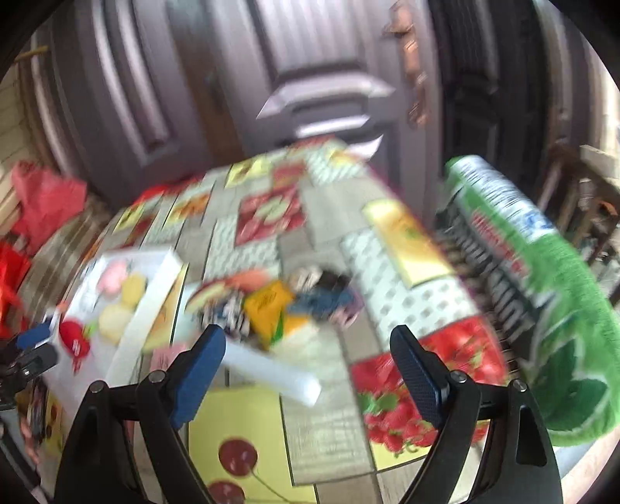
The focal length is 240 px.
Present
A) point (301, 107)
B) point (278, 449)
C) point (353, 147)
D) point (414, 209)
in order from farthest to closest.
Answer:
1. point (414, 209)
2. point (353, 147)
3. point (301, 107)
4. point (278, 449)

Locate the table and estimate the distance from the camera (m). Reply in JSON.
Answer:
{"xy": [329, 438], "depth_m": 0.159}

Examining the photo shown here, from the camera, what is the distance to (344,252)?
0.977 feet

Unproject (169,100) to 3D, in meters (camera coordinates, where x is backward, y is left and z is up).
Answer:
(-0.623, 0.514, 0.604)

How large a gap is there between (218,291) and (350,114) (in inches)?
31.63

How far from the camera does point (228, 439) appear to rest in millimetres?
167

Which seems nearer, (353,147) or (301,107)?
(301,107)

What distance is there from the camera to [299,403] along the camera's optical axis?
18.7 centimetres

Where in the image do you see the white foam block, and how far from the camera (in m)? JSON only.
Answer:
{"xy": [271, 372], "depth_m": 0.164}

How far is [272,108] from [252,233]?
622 mm

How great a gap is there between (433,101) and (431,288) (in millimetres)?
899

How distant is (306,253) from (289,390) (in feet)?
0.629

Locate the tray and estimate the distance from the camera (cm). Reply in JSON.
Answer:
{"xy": [155, 287], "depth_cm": 29.1}

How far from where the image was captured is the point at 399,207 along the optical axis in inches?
13.34

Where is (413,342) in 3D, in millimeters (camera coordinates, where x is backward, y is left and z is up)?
(-93, -46, -35)

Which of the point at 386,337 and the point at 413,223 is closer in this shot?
the point at 386,337

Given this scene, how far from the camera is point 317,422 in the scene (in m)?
0.171

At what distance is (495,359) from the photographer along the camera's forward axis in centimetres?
15.9

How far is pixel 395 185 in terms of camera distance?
0.994m

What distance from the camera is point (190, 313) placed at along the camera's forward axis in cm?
28.8
